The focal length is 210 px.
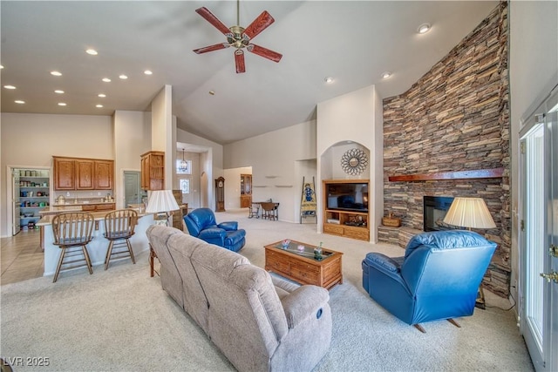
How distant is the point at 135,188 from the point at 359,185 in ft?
22.2

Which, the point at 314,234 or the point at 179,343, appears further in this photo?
the point at 314,234

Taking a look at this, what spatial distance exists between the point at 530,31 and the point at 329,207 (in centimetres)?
465

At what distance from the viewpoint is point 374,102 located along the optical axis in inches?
194

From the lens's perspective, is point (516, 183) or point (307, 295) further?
point (516, 183)

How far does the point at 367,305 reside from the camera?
2.43m

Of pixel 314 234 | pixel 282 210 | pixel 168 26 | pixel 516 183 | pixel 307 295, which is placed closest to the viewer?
pixel 307 295

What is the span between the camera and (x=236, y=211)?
1146 cm

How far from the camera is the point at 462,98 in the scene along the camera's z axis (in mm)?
3561

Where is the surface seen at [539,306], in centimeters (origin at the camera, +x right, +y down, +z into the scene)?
(212, 98, 172)

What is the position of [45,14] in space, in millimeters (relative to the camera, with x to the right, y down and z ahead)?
(-3113, -2292, 2822)

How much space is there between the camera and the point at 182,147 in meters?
10.0

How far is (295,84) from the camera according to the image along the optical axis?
5.29 metres

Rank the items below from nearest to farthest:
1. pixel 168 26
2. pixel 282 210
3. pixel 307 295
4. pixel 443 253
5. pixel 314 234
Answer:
1. pixel 307 295
2. pixel 443 253
3. pixel 168 26
4. pixel 314 234
5. pixel 282 210

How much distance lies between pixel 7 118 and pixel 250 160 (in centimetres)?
724

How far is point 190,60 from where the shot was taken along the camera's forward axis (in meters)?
4.27

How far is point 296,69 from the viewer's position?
15.4ft

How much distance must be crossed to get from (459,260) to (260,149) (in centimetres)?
789

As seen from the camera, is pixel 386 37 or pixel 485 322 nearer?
pixel 485 322

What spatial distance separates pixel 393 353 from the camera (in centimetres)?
174

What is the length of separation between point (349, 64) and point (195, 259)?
15.1 ft

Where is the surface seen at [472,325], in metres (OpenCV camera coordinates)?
(1.91, 1.38, 2.09)

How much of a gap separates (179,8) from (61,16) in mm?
1562
